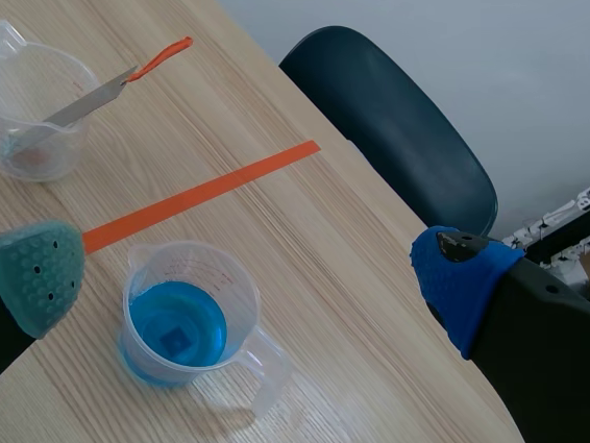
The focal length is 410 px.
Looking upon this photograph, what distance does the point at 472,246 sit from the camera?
0.312 feet

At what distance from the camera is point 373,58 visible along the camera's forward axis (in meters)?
0.665

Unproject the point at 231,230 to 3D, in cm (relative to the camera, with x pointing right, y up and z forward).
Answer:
(-6.6, -1.0, 42.7)

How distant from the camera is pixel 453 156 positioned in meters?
0.620

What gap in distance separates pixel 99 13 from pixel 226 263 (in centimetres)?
41.8

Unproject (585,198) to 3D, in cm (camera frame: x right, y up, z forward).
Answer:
(103.4, 8.2, 145.8)

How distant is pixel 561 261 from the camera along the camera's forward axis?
1738mm

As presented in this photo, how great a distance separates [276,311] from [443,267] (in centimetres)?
31.1

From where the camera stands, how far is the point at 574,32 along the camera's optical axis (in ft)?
3.708

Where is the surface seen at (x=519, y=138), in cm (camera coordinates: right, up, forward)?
(76.6, 28.4, 140.0)

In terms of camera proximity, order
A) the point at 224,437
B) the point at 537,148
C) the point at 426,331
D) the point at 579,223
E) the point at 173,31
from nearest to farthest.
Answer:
the point at 224,437, the point at 426,331, the point at 173,31, the point at 537,148, the point at 579,223

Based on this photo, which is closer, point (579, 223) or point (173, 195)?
point (173, 195)

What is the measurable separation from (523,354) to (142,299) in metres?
0.289

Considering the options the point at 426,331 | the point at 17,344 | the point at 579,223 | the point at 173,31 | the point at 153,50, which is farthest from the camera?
the point at 579,223

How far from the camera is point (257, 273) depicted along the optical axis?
1.352ft

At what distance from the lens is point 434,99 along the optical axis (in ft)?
4.356

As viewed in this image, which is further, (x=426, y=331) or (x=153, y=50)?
(x=153, y=50)

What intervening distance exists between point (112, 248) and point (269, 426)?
204mm

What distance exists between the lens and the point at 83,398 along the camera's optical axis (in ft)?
0.931

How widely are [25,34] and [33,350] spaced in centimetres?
35.5

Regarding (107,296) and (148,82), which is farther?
(148,82)

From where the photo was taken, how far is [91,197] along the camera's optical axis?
0.373 meters

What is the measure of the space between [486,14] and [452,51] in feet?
0.405
